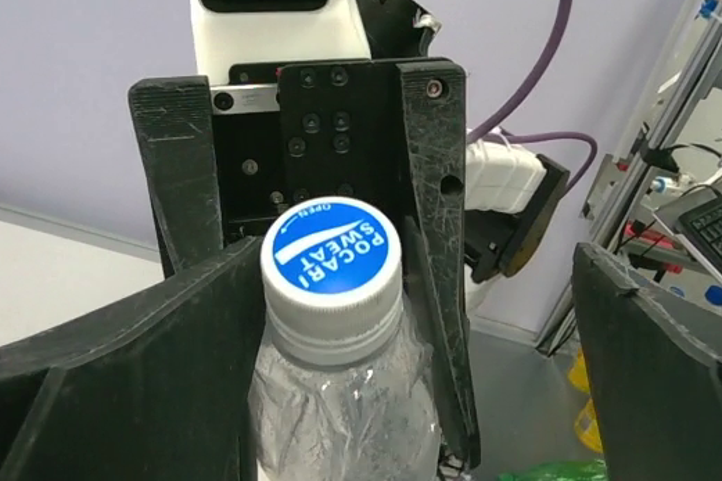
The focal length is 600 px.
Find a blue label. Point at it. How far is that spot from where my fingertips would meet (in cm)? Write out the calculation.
Where the fingertips would meet: at (420, 251), depth ≈ 14.9 cm
Blue label: at (333, 246), depth ≈ 12.4 cm
Forward = object depth - fingertip depth = 12.4 - 14.9 = -2.5 cm
Right of the fingertips ≈ -1.7 cm
Down from the fingertips ≈ -0.4 cm
Straight-line distance = √(forward² + right² + down²) = √((-2.5)² + (-1.7)² + (-0.4)²) = 3.0 cm
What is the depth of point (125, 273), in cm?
88.7
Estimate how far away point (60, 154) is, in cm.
92.5
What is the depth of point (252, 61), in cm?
20.4
